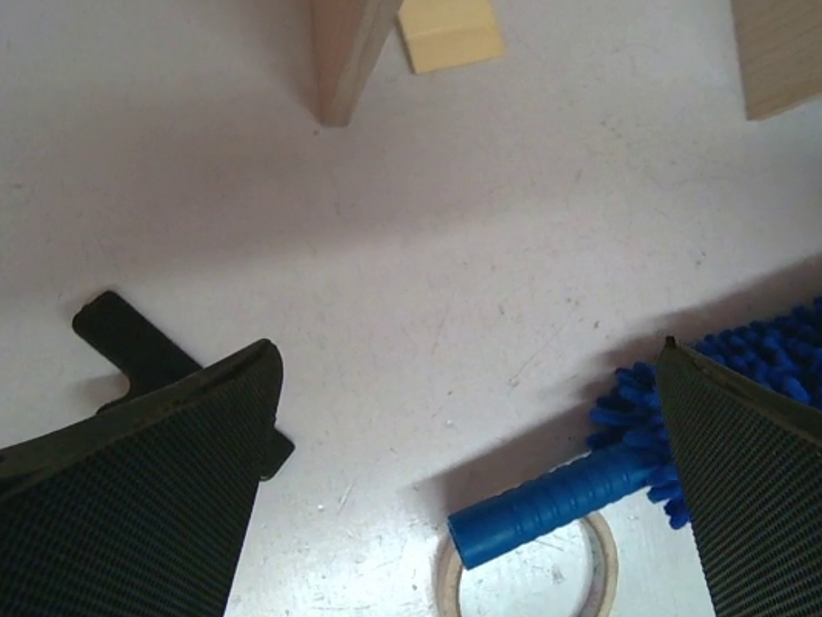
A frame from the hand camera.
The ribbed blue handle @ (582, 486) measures 2.2 centimetres across.
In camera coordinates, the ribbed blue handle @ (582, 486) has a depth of 27.3 centimetres.
